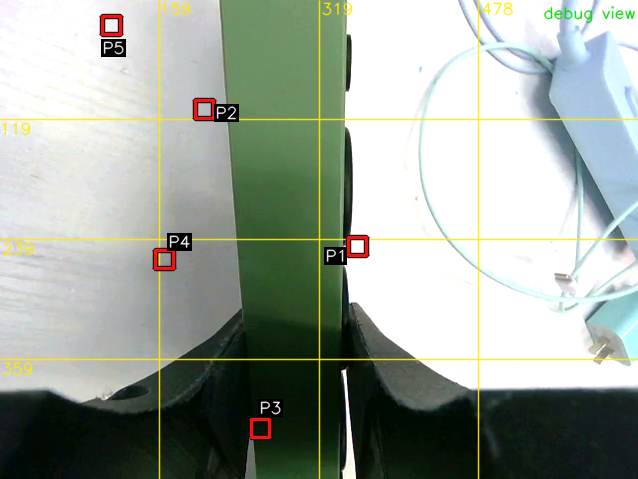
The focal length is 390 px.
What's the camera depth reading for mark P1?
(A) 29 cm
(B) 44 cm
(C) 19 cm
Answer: C
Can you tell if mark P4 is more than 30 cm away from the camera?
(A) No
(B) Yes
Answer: A
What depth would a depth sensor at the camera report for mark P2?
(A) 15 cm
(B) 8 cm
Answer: A
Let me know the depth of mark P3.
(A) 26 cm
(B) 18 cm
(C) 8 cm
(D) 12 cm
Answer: D
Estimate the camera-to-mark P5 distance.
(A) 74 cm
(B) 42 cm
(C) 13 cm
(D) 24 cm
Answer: C
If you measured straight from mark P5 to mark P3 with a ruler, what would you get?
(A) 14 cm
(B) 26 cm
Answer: A
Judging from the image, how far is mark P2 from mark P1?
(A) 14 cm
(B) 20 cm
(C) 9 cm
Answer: C
